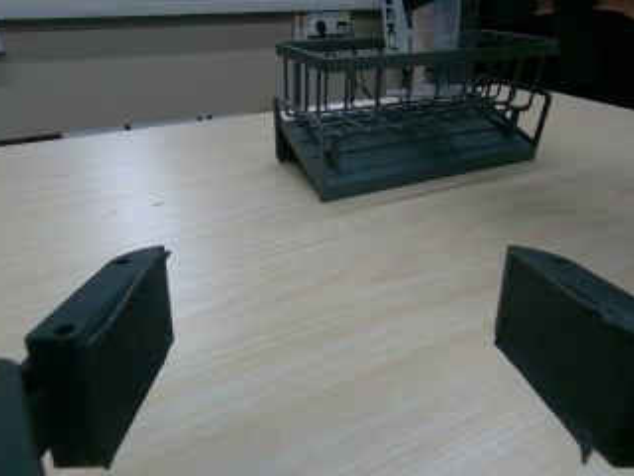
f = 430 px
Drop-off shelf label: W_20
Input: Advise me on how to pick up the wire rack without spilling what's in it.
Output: Keep it level and lift slowly.
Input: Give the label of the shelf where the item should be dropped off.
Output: The drop-off shelf is labelled W_20.
Input: how far away is the surface at <329, 199> from the camera in this shot
[centimetres] Reply in plain English.
Output: I'd say 35.5 cm.
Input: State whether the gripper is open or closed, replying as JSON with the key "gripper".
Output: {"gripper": "open"}
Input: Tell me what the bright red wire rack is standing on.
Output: The wire rack is dark rather than bright red, and it stands on a light wood-grain table.
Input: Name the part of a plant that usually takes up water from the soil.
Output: The roots usually take up water from the soil.
Input: Tell me how far it is between the surface at <498, 233> and the basket at <415, 139>. [centimetres] Reply in plain English.
Output: ~13.0 cm
